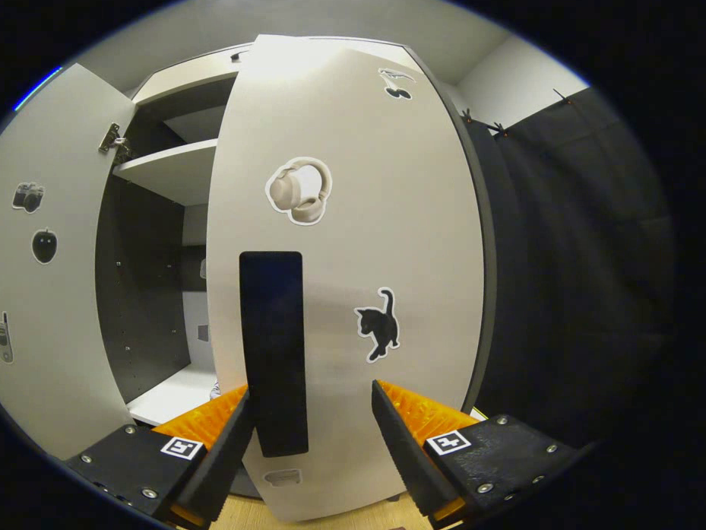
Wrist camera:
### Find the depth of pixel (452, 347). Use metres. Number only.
0.188

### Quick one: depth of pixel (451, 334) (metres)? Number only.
0.188

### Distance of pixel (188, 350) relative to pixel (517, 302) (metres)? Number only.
0.996

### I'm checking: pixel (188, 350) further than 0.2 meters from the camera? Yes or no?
yes

